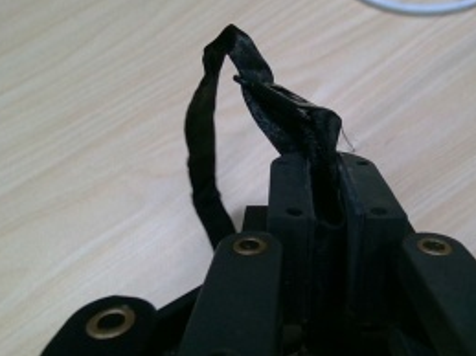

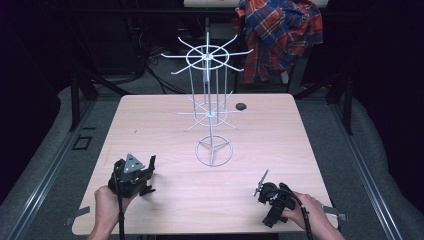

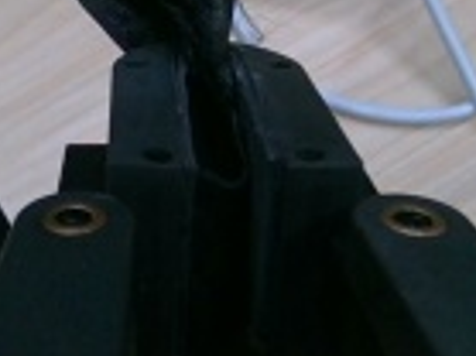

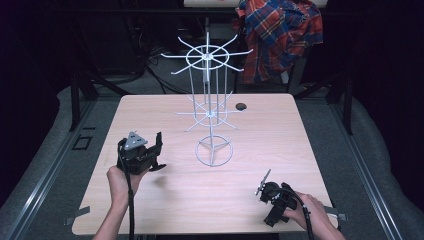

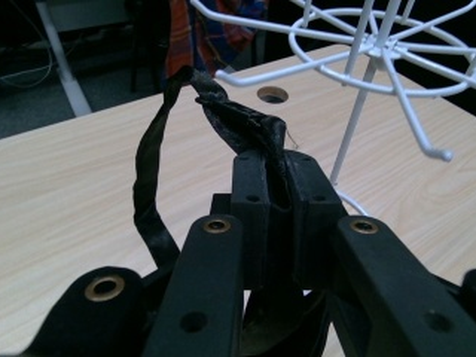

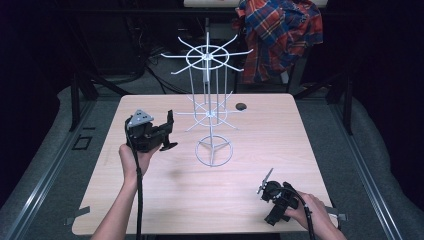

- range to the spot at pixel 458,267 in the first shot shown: 6.6 centimeters.
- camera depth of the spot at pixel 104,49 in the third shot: 29.5 centimeters.
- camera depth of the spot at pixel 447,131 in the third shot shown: 29.1 centimeters.
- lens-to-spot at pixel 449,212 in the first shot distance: 19.3 centimeters.
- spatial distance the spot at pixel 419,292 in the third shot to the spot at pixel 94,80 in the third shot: 23.5 centimeters.
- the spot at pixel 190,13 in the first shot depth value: 29.1 centimeters.
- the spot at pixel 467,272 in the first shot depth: 6.4 centimeters.
